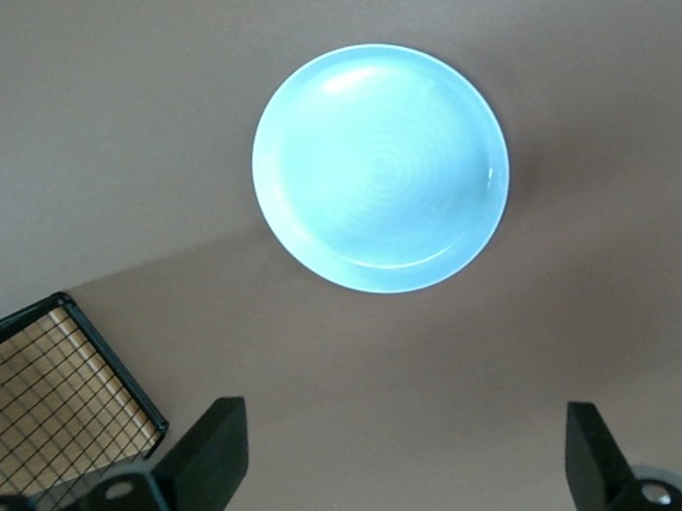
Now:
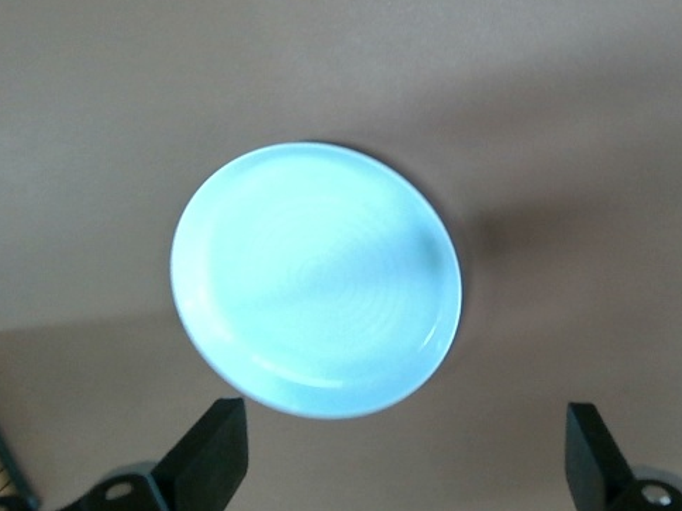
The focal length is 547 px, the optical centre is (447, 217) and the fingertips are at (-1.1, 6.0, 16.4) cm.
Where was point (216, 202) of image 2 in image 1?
[287, 111]
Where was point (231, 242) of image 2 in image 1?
[303, 149]
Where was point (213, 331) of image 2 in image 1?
[297, 232]
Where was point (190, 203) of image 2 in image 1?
[263, 116]
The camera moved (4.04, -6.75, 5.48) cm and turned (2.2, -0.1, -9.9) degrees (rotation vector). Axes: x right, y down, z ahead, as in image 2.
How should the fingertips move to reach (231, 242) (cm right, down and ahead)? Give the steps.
Same point in image 1: (303, 149)
Lens distortion: small
Corrected for the turn = (303, 149) rotated by (-2.2, 0.1, 9.9) degrees = (317, 147)
Shift in y = 147 - 242 = -95 px
Pixels from centre = 147 - 217 = -70 px
Depth = (focal length × move down - pixels from centre × move ahead) / shift = (547 × (-6.75) - (-70) × 5.48) / (-95) = (-3692.25 - (-383.6)) / (-95) = -3308.65 / (-95) = 34.8 cm
Right of the camera = (x - centre x) × depth / focal length = (231 - 447) × 34.8 / 547 = -13.7 cm
Down from the camera = (y - centre y) × depth / focal length = (242 - 217) × 34.8 / 547 = 1.6 cm
Offset = (right, down, depth) - fingertips = (-13.7, 1.6, 34.8) - (-1.1, 6.0, 16.4) = (-12.6, -4.4, 18.4) cm
If I closed now, would that point be between the fingertips? no
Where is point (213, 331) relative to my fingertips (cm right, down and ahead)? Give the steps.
Same point in image 1: (297, 232)
Lens distortion: small
Corrected for the turn = (297, 232) rotated by (-2.2, 0.1, 9.9) degrees = (296, 227)
Shift in y = 227 - 331 = -104 px
Pixels from centre = 227 - 217 = 10 px
Depth = (focal length × move down - pixels from centre × move ahead) / shift = (547 × (-6.75) - 10 × 5.48) / (-104) = (-3692.25 - 54.8) / (-104) = -3747.05 / (-104) = 36.0 cm
Right of the camera = (x - centre x) × depth / focal length = (213 - 447) × 36.0 / 547 = -15.4 cm
Down from the camera = (y - centre y) × depth / focal length = (331 - 217) × 36.0 / 547 = 7.5 cm
Offset = (right, down, depth) - fingertips = (-15.4, 7.5, 36.0) - (-1.1, 6.0, 16.4) = (-14.3, 1.5, 19.6) cm
If I closed now, would that point be between the fingertips? no
